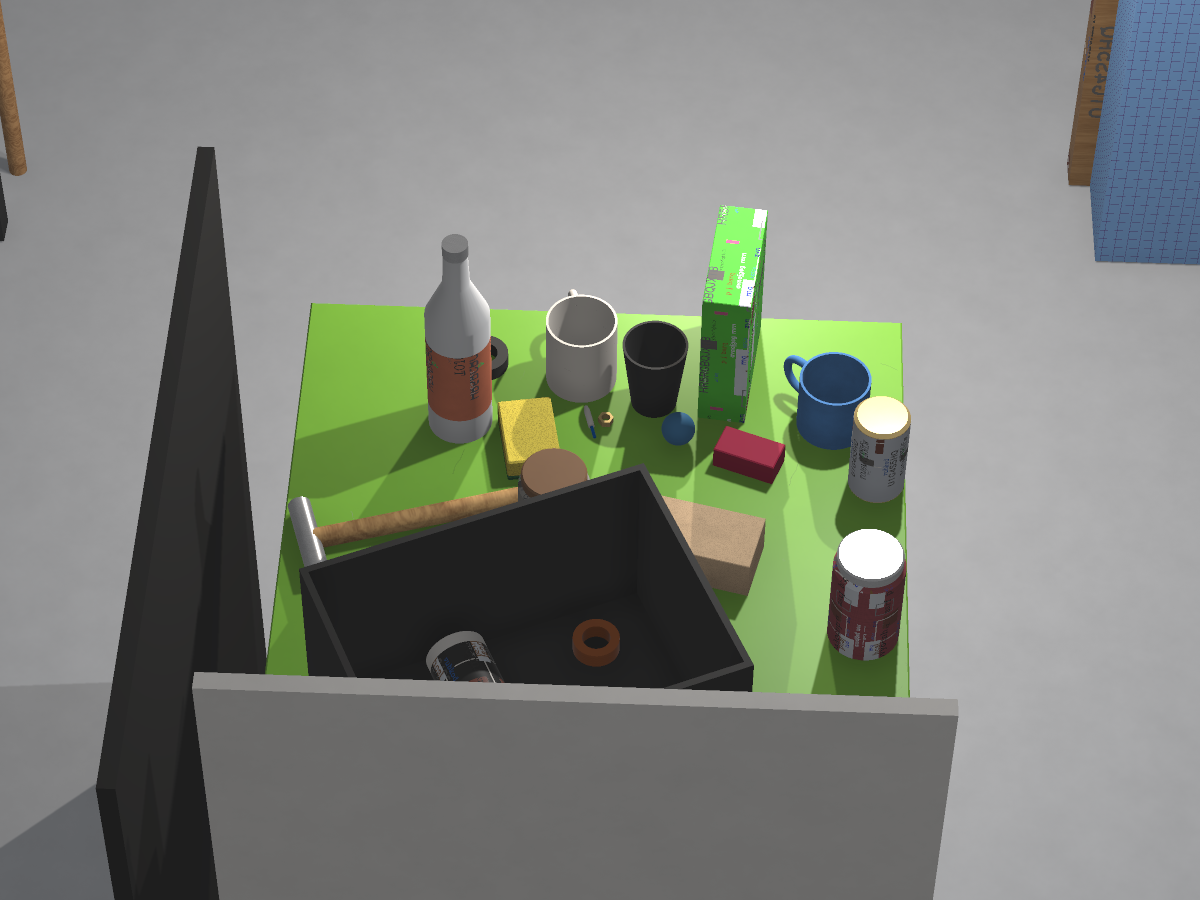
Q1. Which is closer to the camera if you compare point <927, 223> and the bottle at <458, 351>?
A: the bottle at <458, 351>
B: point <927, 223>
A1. A

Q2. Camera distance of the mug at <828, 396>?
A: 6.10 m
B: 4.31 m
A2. B

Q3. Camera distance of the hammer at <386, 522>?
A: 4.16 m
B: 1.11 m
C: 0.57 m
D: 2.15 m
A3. A

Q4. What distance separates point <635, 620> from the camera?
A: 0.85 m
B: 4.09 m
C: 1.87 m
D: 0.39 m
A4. B

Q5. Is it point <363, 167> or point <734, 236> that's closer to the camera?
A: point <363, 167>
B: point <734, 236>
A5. B

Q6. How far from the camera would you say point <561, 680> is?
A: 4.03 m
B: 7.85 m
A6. A

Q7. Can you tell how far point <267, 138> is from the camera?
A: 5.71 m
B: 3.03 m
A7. A

